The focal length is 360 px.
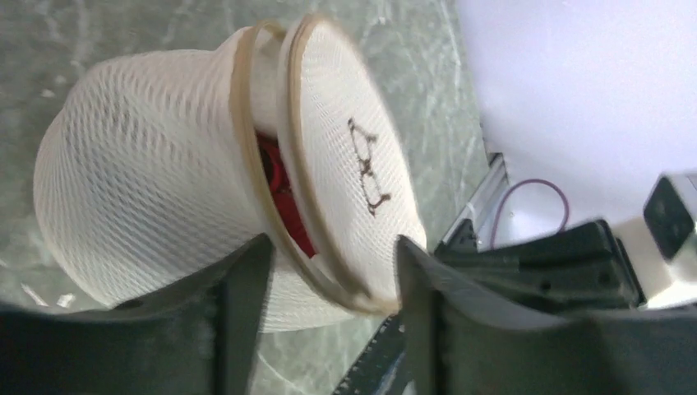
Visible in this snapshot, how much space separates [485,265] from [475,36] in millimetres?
500

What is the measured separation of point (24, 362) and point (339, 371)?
0.394m

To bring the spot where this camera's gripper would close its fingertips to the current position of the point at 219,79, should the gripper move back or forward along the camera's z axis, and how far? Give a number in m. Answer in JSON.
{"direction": "back", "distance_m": 0.020}

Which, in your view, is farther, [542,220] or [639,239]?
[542,220]

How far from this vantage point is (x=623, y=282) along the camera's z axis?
0.207 m

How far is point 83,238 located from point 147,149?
0.054 meters

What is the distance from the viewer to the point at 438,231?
53.7 cm

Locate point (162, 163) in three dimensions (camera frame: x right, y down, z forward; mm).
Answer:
(-72, -14, 136)

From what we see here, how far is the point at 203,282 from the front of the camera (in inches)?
3.59

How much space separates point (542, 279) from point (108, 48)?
311 mm

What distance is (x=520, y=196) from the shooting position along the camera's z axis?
0.730 m

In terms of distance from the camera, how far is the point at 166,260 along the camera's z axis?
14.9 cm

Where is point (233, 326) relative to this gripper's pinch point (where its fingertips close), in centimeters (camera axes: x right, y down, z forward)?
(-2.6, 1.8, -5.1)

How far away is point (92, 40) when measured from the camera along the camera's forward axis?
214 millimetres

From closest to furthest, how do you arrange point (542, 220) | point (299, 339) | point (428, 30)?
point (299, 339) → point (428, 30) → point (542, 220)

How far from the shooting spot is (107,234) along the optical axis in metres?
0.149

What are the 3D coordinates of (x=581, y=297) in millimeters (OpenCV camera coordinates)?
(142, 59, 213)

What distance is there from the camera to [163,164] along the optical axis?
0.448 feet

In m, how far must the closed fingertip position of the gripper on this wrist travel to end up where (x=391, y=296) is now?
0.041

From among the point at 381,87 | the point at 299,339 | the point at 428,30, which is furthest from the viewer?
the point at 428,30

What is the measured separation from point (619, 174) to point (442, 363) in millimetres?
675

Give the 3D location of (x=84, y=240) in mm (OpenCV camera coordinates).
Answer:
(-114, 18, 152)

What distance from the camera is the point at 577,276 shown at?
0.718ft

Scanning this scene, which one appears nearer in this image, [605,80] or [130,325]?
[130,325]

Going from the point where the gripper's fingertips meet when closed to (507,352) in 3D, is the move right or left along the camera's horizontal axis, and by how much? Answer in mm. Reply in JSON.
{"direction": "right", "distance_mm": 28}

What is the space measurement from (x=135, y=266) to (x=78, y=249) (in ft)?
0.091

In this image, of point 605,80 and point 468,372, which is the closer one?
point 468,372
